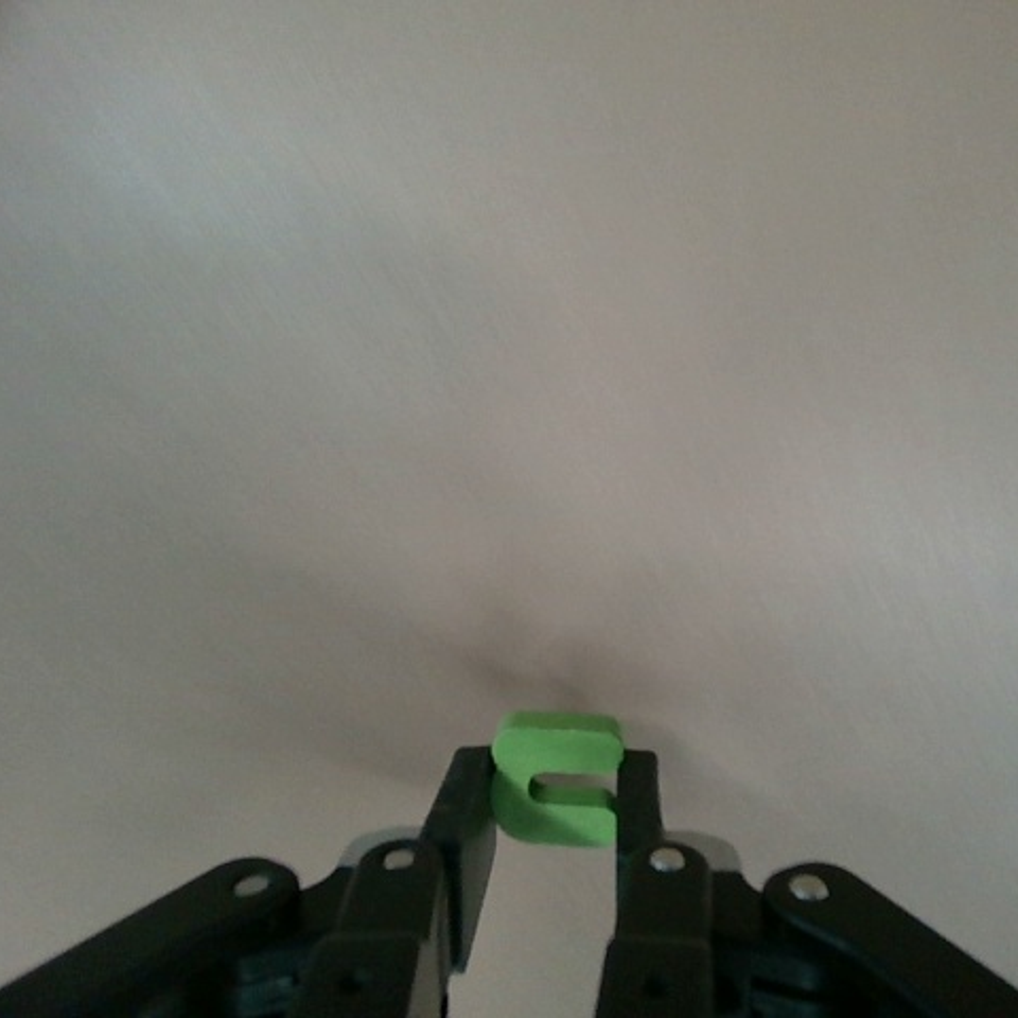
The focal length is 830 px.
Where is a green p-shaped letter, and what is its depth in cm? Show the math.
Location: (535, 743)
Edge pixels: (557, 713), (557, 843)
Apparent size = 843 - 713 = 130 px
True size ≈ 2.4 cm
Distance from the camera = focal length × true size / apparent size = 830 × 2.4 / 130 = 15.3 cm
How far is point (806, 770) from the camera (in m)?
0.18
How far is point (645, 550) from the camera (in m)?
0.17
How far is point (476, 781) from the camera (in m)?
0.15
